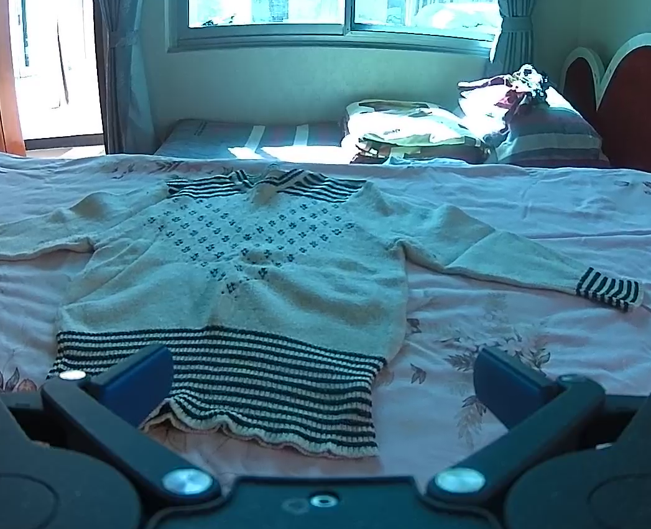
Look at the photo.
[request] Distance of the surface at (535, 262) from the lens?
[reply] 57 centimeters
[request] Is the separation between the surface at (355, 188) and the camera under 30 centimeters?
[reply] no
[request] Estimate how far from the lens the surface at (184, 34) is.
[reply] 207 centimeters
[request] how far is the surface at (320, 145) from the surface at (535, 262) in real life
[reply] 144 centimeters
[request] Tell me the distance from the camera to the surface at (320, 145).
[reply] 189 centimeters
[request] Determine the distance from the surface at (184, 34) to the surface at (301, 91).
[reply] 68 centimeters
